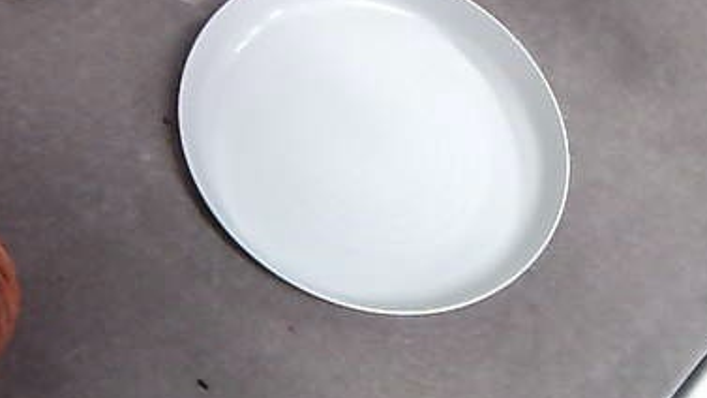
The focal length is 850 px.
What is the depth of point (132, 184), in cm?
37.1
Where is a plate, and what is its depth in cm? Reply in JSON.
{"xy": [376, 143], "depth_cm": 41.4}
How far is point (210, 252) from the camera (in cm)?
37.3
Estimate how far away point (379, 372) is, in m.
0.380
